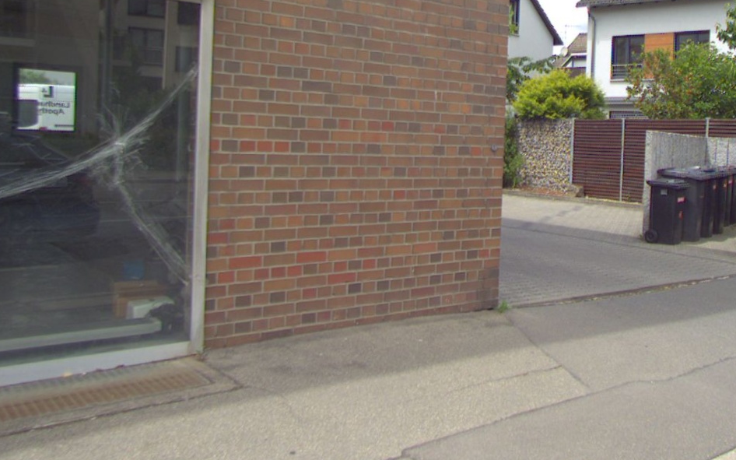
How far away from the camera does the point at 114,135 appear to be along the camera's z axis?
15.5 ft

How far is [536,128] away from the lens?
63.2ft

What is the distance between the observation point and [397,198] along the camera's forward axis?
591 cm

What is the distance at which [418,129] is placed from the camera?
595cm

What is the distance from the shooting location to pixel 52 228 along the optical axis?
1055 centimetres

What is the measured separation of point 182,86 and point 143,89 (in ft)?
0.85

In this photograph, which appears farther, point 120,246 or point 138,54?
point 120,246

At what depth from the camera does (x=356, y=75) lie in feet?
18.4

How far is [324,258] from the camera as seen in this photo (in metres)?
5.61

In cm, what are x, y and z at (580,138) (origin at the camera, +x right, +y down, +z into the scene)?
(509, -211, 1802)

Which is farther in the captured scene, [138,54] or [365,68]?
[365,68]

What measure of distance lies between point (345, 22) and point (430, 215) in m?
1.60

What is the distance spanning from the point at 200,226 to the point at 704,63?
1901 cm

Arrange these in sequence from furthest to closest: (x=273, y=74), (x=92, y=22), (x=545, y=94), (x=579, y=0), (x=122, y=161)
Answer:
(x=579, y=0)
(x=545, y=94)
(x=92, y=22)
(x=273, y=74)
(x=122, y=161)

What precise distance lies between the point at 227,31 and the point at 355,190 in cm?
142

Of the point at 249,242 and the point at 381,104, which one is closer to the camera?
the point at 249,242

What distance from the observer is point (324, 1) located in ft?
17.6

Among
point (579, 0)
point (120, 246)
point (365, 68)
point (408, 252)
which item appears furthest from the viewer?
point (579, 0)

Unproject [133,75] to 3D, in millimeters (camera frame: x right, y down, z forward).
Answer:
(-1388, -894, 4700)

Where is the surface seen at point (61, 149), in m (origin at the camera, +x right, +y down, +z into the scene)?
(-5.61, -1.47, 14.82)

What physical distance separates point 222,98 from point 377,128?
1217 millimetres

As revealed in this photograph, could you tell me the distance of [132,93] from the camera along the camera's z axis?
15.5 ft

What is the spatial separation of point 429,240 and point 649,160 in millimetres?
6399
